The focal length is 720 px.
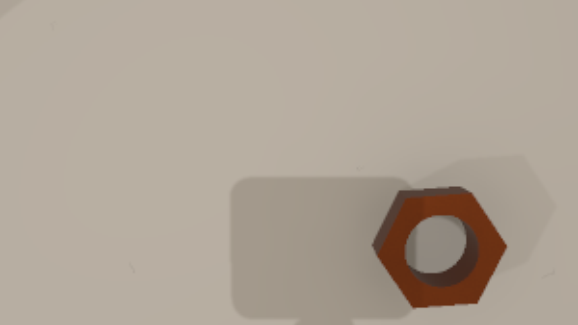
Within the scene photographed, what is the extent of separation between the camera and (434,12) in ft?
0.705

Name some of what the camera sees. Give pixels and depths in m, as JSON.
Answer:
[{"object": "nut", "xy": [463, 272], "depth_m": 0.209}]

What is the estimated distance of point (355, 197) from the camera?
220 mm

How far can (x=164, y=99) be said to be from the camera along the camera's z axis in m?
0.219

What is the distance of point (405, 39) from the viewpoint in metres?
0.216

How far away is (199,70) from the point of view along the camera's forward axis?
218 mm

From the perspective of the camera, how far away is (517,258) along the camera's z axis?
22.0 cm
